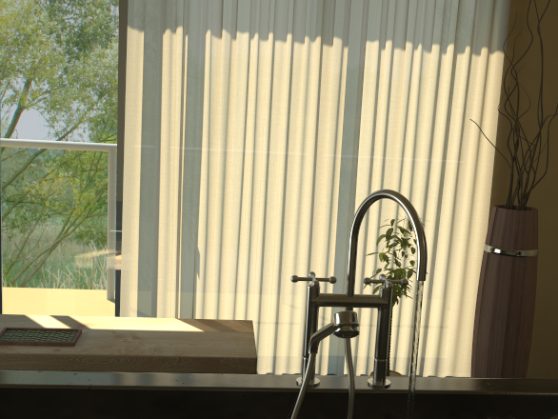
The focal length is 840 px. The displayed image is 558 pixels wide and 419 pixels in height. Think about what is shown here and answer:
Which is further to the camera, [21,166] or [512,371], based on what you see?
[21,166]

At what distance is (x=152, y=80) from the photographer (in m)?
3.87

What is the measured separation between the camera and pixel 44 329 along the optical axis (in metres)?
3.35

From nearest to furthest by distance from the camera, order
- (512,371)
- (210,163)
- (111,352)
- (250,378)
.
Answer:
1. (250,378)
2. (111,352)
3. (512,371)
4. (210,163)

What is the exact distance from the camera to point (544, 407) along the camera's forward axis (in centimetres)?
189

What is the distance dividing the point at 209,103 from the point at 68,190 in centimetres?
83

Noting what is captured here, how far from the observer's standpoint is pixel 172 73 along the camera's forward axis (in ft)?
12.7

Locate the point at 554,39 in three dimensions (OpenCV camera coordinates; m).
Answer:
(1.31, -0.81, 4.00)

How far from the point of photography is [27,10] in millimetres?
3996

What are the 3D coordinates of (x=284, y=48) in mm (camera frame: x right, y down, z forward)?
(26, -732, 3878)

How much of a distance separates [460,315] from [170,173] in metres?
1.57

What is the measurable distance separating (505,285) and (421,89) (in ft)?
3.56

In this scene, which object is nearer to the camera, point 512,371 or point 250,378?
point 250,378

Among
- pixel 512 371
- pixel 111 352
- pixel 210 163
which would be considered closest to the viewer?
pixel 111 352

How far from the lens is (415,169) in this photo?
4.00 metres

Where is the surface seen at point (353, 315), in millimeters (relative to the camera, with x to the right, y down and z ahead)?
(149, 211, 1667)

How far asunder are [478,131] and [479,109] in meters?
0.11

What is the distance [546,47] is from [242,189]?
1595 millimetres

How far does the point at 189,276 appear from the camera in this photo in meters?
4.01

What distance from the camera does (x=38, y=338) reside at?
3246 millimetres

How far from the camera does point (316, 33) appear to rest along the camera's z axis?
153 inches

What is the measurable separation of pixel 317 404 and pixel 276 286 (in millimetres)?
2208

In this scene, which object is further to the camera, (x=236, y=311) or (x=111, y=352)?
(x=236, y=311)
